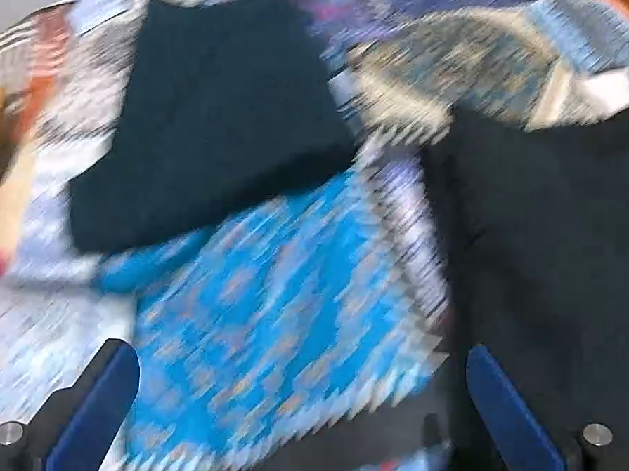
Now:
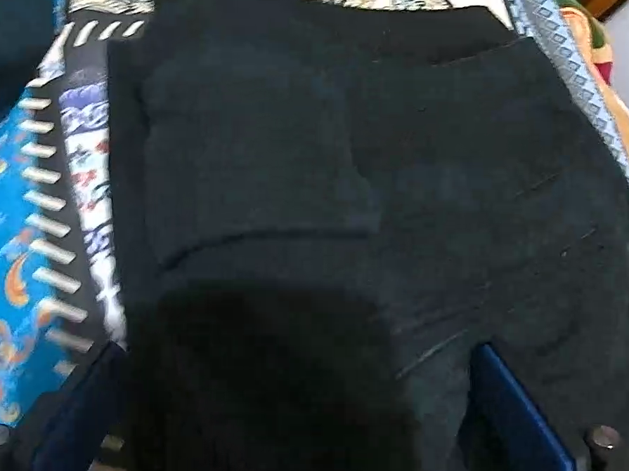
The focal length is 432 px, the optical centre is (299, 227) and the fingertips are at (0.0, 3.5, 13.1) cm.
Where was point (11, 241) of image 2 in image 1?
[353, 268]
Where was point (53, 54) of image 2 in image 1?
[365, 150]
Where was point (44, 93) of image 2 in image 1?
[364, 174]
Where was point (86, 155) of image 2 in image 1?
[402, 215]
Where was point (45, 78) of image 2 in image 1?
[362, 164]
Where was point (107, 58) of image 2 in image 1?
[417, 157]
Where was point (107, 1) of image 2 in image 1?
[396, 117]
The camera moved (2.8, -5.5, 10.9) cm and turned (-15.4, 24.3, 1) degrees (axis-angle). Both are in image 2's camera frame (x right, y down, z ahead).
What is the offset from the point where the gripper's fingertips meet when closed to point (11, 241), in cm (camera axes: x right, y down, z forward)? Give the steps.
In image 1: (353, 268)
Lens distortion: too large to triangulate
Depth ≈ 12.0 cm
Right of the camera ≈ -9.5 cm
Down from the camera ≈ 0.5 cm
From the fingertips = (right, down, depth) - fingertips = (-9.5, 0.5, 12.0) - (0.0, 3.5, 13.1) = (-9.5, -3.0, -1.1) cm
Would closing now pinch that exact spot? no
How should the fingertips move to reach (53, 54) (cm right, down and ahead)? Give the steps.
In image 1: (365, 150)
Lens distortion: too large to triangulate
Depth ≈ 14.1 cm
Right of the camera ≈ -9.7 cm
Down from the camera ≈ -6.9 cm
From the fingertips = (right, down, depth) - fingertips = (-9.7, -6.9, 14.1) - (0.0, 3.5, 13.1) = (-9.7, -10.4, 1.0) cm
Would closing now pinch that exact spot? no
